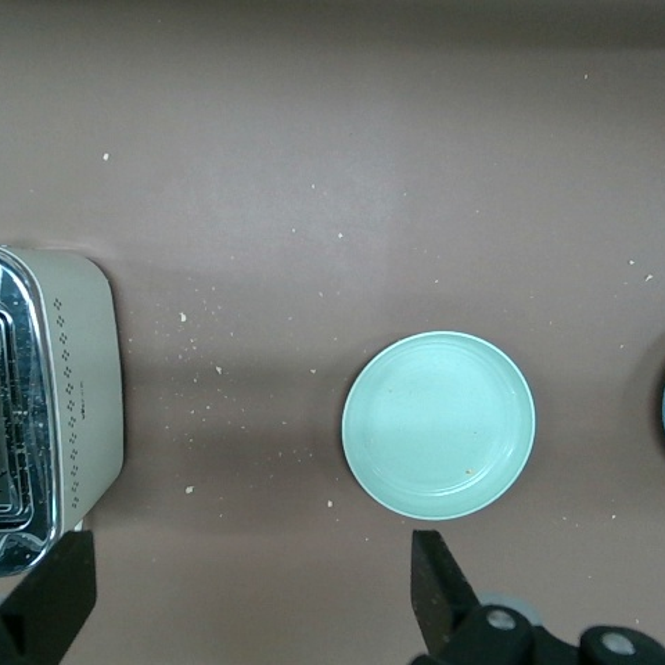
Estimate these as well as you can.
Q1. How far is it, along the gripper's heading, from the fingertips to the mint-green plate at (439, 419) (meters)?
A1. ~0.396 m

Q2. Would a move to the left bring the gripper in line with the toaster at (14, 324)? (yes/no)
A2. yes

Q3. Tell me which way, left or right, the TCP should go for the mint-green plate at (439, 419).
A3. right

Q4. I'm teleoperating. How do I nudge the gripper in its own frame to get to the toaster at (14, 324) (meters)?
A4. 0.181 m to the left, 0.053 m up, 0.213 m forward

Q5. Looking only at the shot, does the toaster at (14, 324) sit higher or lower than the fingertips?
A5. higher

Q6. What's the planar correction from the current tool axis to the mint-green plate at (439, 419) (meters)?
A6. 0.169 m to the right, 0.058 m down

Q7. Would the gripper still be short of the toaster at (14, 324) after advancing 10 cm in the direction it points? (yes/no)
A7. yes

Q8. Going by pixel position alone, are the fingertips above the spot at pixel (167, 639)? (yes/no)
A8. yes

